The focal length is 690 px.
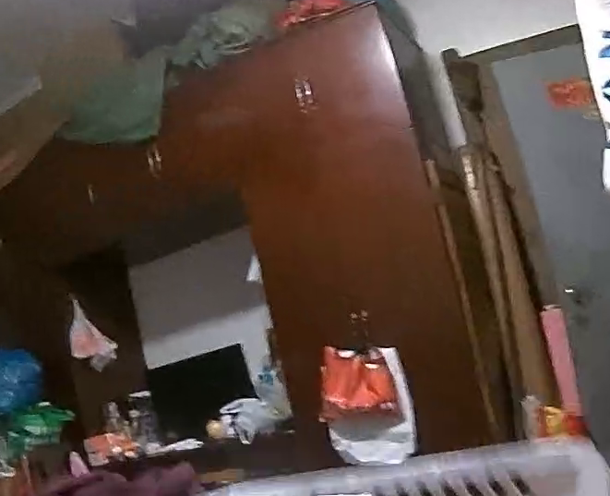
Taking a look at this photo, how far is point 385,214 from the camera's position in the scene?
2.63 meters

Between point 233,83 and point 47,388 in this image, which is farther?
point 47,388

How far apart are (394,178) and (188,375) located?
57.73 inches

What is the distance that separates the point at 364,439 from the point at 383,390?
0.687 feet

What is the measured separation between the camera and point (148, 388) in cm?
356.7

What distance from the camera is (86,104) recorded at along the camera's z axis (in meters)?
3.36

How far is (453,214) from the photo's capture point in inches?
104.23

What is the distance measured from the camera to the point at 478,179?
2.90 meters

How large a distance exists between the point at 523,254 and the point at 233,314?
1.48m

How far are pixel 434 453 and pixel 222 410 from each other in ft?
3.47

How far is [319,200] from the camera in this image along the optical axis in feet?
9.06

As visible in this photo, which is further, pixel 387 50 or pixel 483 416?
pixel 387 50

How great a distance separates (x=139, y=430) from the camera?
334.2 cm

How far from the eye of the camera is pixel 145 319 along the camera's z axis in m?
3.75

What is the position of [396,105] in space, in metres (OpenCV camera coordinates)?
(0.353, -0.563, 2.648)

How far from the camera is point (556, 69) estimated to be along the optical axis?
8.834 feet

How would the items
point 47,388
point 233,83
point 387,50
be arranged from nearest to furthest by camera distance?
point 387,50, point 233,83, point 47,388

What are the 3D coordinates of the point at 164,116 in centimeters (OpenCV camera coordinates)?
(-64.3, -62.6, 314.3)

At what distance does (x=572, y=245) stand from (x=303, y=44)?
1.37 meters

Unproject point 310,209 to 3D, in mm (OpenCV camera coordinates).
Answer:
(22, -158, 2782)

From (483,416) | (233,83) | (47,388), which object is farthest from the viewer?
(47,388)

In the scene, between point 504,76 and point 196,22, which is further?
point 196,22

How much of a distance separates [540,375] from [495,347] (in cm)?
23.7
